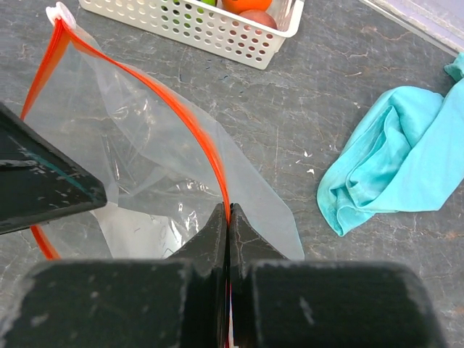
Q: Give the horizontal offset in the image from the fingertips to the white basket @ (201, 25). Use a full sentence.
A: The TCP must translate sideways to align with the white basket, by 1.4 in to the left.
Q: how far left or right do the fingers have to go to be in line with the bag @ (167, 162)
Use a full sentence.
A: Measured sideways from the fingers, the position of the bag is 3.0 in to the left.
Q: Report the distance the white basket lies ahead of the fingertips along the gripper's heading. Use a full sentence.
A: Along the gripper's pointing direction, the white basket lies ahead of the fingertips by 11.5 in.
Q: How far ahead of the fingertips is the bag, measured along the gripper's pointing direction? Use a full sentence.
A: Projected onto the approach axis, the distance from the fingertips to the bag comes to 5.9 in.
